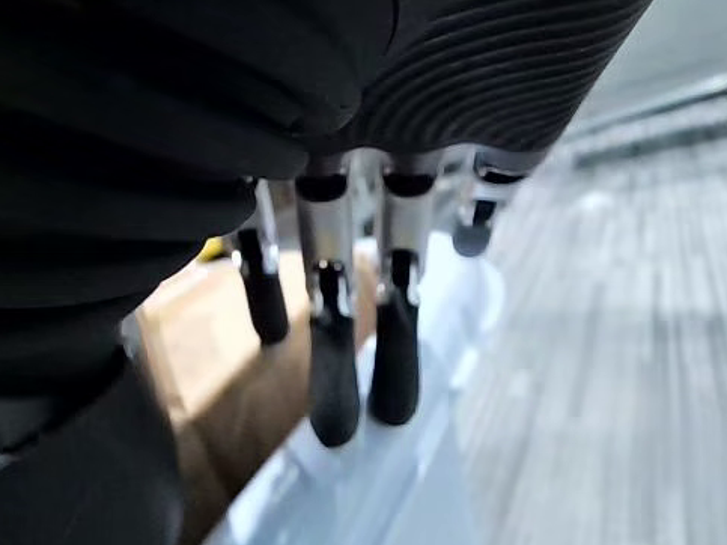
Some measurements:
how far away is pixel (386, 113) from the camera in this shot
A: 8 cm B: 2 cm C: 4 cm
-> A
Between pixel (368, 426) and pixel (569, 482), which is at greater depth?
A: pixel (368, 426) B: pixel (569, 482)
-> B
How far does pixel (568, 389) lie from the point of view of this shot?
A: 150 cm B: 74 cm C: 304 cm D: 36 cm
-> B
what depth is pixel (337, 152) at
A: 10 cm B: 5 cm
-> A
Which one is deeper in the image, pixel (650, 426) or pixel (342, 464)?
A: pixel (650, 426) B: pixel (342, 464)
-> A
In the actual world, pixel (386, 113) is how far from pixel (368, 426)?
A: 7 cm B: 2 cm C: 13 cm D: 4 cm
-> A
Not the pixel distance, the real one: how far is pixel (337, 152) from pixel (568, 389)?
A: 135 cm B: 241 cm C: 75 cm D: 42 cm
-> C
